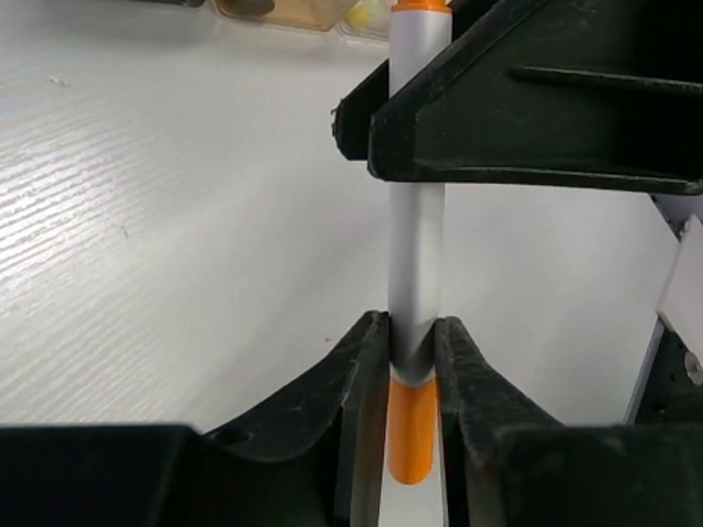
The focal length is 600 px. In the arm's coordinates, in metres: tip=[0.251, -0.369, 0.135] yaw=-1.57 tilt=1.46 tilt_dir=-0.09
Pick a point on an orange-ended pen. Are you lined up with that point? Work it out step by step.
Orange-ended pen: pixel (419, 15)
Going straight down, the gripper lands at: (412, 325)
Offset right in the image ≈ -0.037 m
Offset up in the image ≈ 0.041 m
Image right, in the arm's axes = (cos(yaw), sin(yaw)) = (cos(-1.57), sin(-1.57)) = (0.001, -1.000)
Image up, in the arm's axes = (-sin(yaw), cos(yaw)) = (1.000, 0.001)
Move = offset right * image right + offset up * image up = -0.037 * (0.001, -1.000) + 0.041 * (1.000, 0.001) = (0.041, 0.037) m
New position = tip + move = (0.251, -0.369) + (0.041, 0.037) = (0.292, -0.332) m
Length of the move = sqrt(0.041^2 + 0.037^2) = 0.055 m
Lined up (within 0.02 m)? 0.055 >= 0.02, so no
